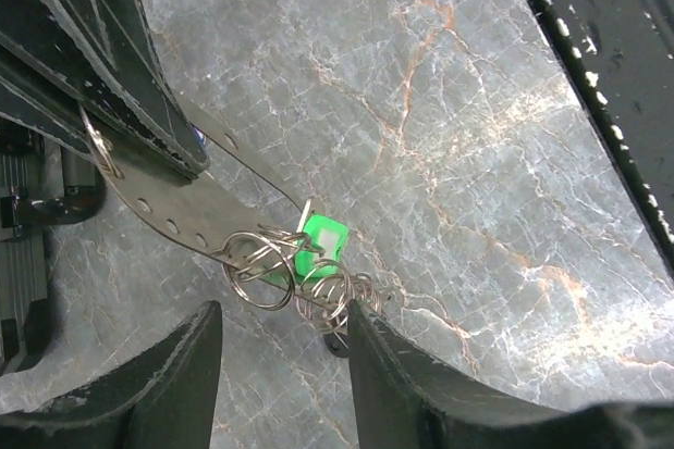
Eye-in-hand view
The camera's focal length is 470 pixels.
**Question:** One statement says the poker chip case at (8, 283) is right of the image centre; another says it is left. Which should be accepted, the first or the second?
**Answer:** the second

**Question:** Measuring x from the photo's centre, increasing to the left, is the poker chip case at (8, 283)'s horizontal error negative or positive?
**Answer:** positive

